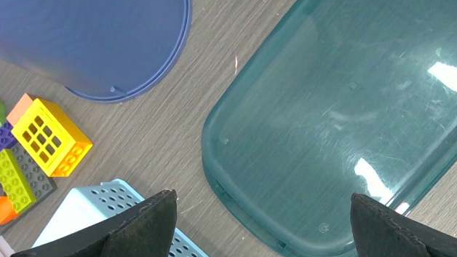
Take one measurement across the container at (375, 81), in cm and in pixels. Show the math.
Real size ~ 25.8 cm
Opposite edges: (280, 21), (450, 165)
Size in the image = sqrt((450 - 280)**2 + (165 - 21)**2) = 223 px
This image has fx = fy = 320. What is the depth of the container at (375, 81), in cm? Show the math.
Depth = focal length * real size / size in the image = 320 * 25.8 / 223 = 37.0 cm
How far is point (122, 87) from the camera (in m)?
0.419
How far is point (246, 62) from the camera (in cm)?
39.3
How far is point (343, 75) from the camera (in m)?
0.375
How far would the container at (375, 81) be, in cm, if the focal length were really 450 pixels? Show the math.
Depth = focal length * real size / size in the image = 450 * 25.8 / 223 = 52.1 cm
